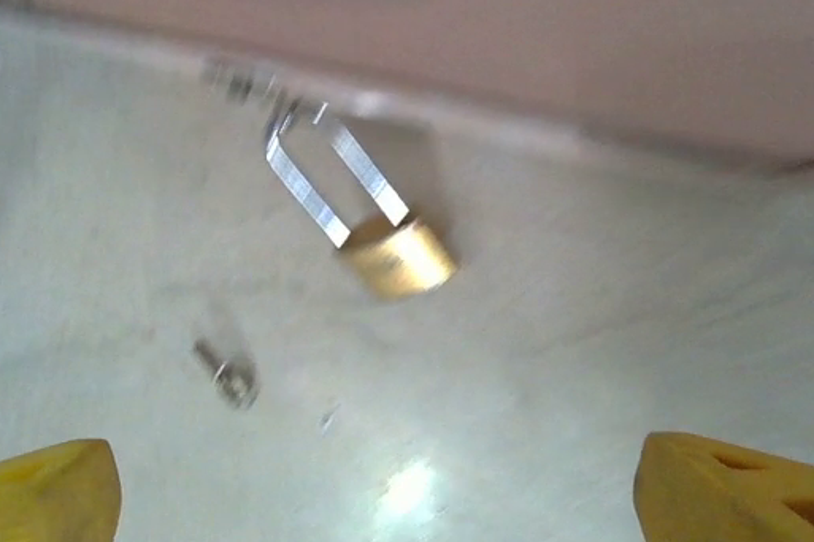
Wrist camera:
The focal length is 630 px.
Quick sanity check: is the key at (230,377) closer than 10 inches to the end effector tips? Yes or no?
Yes
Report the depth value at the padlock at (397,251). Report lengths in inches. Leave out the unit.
7.5
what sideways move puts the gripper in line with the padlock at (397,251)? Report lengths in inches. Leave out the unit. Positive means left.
-0.3
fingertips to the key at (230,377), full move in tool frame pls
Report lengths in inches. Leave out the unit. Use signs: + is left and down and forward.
[2.2, 3.3, 4.9]
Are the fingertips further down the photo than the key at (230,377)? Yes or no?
Yes
